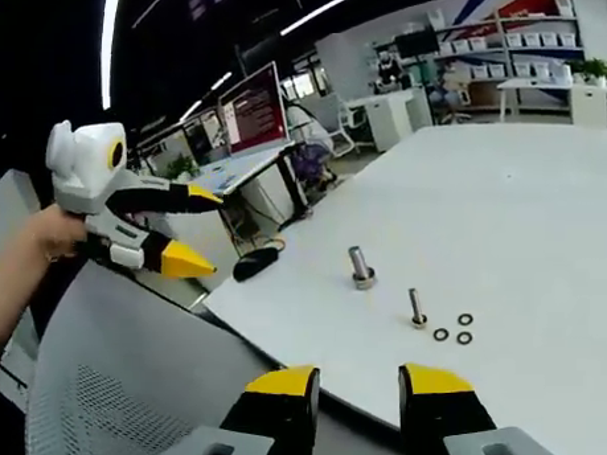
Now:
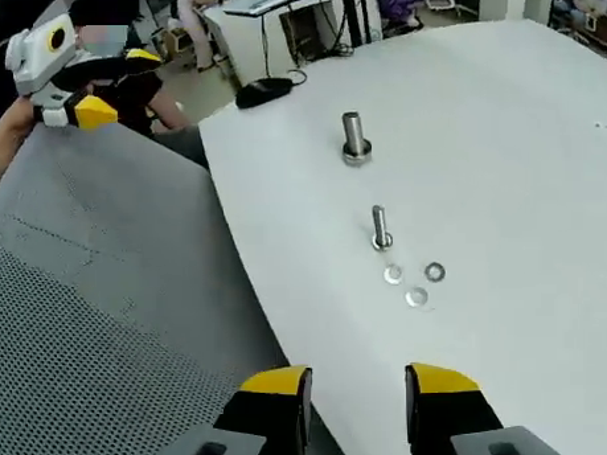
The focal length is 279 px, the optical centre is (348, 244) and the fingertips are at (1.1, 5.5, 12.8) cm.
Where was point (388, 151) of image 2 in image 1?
[386, 271]
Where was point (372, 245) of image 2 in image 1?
[413, 326]
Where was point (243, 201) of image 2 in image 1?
[287, 340]
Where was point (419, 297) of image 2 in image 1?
[466, 338]
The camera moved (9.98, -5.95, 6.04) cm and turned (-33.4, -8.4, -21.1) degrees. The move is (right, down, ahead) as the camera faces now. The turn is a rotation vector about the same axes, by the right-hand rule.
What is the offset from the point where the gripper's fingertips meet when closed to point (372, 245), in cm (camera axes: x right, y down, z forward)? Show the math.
Match in image 1: (413, 326)
Lens distortion: small
With the camera's turn undone = (413, 326) rotated by (33.4, 8.4, 21.1) degrees = (452, 189)
Parallax in x = 452 − 372 = 80 px
Pixels from centre = 452 − 348 = 104 px
Depth = (focal length × move right − pixels from centre × move ahead) ÷ parallax = (279 × 9.98 − 104 × 6.04) ÷ 80 = (2784.42 − 628.16) ÷ 80 = 2156.26 ÷ 80 = 27.0 cm
Right of the camera = (x − centre x) × depth ÷ focal length = (372 − 348) × 27.0 ÷ 279 = 2.3 cm
Down from the camera = (y − centre y) × depth ÷ focal length = (245 − 244) × 27.0 ÷ 279 = 0.1 cm
From the fingertips = (right, down, depth) − fingertips = (2.3, 0.1, 27.0) − (1.1, 5.5, 12.8) = (1.2, -5.4, 14.2) cm
Between the fingers? no
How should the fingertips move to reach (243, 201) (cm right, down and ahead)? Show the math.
Match in image 1: (287, 340)
Lens distortion: small
With the camera's turn undone = (287, 340) rotated by (33.4, 8.4, 21.1) degrees = (330, 155)
Parallax in x = 330 − 243 = 87 px
Pixels from centre = 330 − 348 = -18 px
Depth = (focal length × move right − pixels from centre × move ahead) ÷ parallax = (279 × 9.98 − (-18) × 6.04) ÷ 87 = (2784.42 − (-108.72)) ÷ 87 = 2893.14 ÷ 87 = 33.3 cm
Right of the camera ≈ -13.2 cm
Down from the camera ≈ -5.4 cm
From the fingertips = (right, down, depth) − fingertips = (-13.2, -5.4, 33.3) − (1.1, 5.5, 12.8) = (-14.3, -10.9, 20.5) cm
Between the fingers? no
